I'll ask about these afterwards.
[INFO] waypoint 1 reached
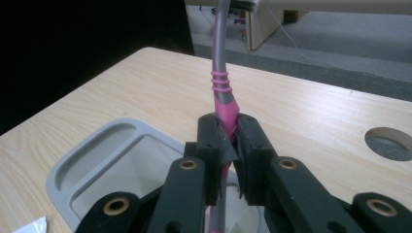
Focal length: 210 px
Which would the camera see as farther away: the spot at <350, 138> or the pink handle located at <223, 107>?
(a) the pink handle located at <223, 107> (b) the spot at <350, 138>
(b) the spot at <350, 138>

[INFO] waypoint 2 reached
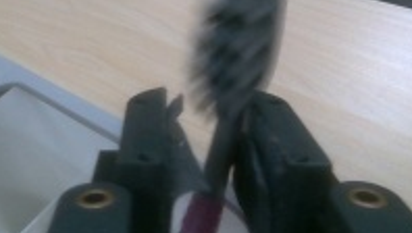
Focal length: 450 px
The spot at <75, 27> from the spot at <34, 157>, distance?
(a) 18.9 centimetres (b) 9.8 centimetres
(a) 18.9 centimetres

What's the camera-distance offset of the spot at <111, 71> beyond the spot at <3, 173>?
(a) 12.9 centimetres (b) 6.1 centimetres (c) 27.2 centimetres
(a) 12.9 centimetres

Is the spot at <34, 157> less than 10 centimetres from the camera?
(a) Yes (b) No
(b) No

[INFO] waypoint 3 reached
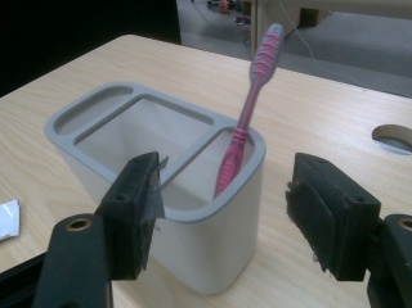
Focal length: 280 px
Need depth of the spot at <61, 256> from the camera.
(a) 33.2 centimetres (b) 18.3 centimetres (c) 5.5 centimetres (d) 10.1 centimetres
(c) 5.5 centimetres

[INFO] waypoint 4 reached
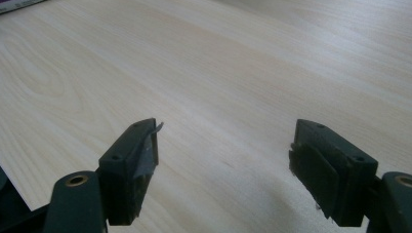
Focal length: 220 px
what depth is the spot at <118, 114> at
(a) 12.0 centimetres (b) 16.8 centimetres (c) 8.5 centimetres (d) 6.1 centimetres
(b) 16.8 centimetres

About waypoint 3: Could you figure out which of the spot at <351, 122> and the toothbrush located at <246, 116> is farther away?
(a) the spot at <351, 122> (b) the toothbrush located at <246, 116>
(a) the spot at <351, 122>

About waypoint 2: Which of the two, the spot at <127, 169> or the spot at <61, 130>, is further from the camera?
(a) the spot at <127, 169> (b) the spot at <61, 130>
(b) the spot at <61, 130>

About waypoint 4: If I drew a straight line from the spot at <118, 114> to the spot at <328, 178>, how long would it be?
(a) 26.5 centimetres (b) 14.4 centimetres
(b) 14.4 centimetres

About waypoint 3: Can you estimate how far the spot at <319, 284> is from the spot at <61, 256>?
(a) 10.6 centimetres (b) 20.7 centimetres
(b) 20.7 centimetres

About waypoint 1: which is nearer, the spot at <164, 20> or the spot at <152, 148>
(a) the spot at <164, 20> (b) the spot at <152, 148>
(b) the spot at <152, 148>

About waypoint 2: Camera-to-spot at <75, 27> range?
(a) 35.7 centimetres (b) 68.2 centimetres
(a) 35.7 centimetres

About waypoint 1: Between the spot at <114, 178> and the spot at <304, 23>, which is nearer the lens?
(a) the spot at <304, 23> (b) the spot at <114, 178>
(b) the spot at <114, 178>

